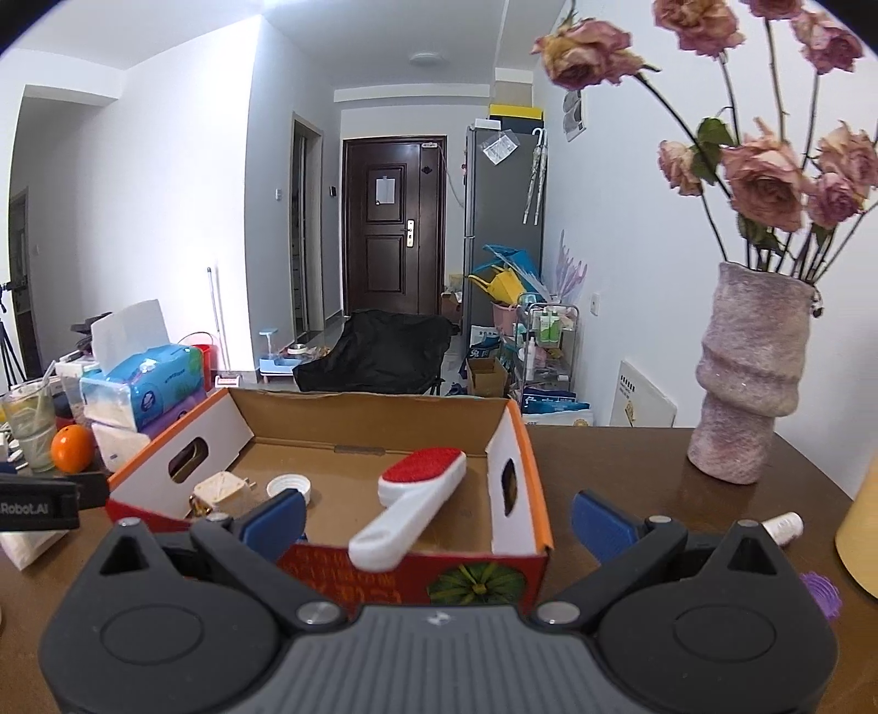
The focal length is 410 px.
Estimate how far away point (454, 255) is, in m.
4.274
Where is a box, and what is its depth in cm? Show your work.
Position in the image: (489, 378)
Endpoints: (468, 377), (508, 377)
Apparent size = 508 − 468 = 40 px
Actual size ≈ 21.1 cm
Depth = focal length × actual size ÷ apparent size = 410 × 21.1 ÷ 40 = 216.3 cm
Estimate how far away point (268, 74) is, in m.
2.025
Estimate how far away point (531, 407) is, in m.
1.771
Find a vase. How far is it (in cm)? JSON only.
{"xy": [751, 365], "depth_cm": 31.9}
